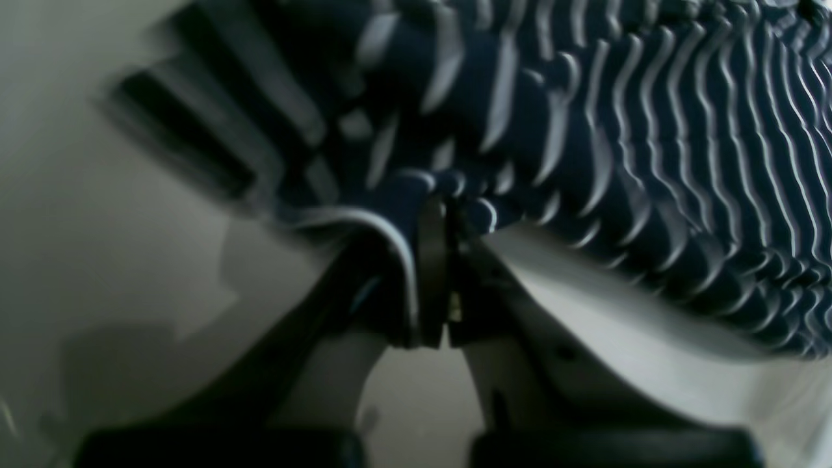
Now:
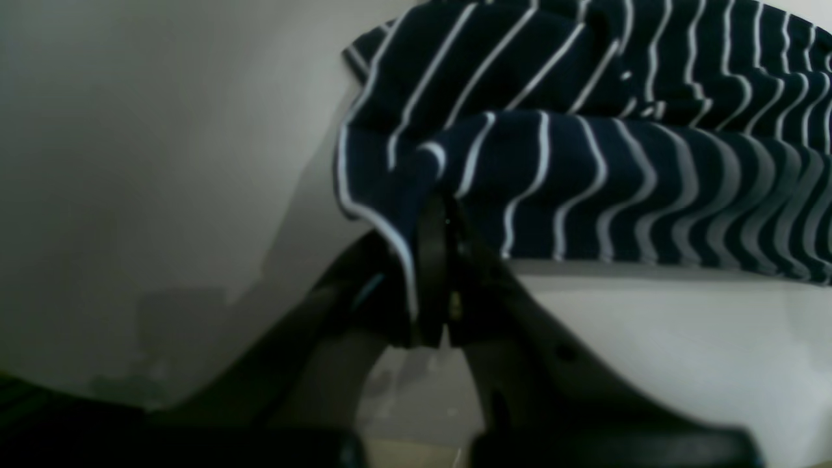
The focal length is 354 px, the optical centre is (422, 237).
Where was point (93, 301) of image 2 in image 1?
out of view
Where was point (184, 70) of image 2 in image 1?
out of view
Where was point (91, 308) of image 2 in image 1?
out of view
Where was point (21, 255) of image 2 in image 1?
out of view
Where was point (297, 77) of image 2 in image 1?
[38, 102]
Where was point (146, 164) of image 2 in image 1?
out of view
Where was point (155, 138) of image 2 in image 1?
out of view
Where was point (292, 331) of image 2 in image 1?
on the gripper
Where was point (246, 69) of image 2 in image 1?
out of view
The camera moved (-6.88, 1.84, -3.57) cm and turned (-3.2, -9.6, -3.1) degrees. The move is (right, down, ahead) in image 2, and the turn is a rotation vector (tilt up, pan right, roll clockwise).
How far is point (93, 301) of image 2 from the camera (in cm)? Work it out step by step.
In image 1: out of view, so can't triangulate
Depth: about 22.2 cm
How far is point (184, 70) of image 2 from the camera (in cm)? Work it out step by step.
In image 1: out of view, so can't triangulate
Depth: about 22.1 cm
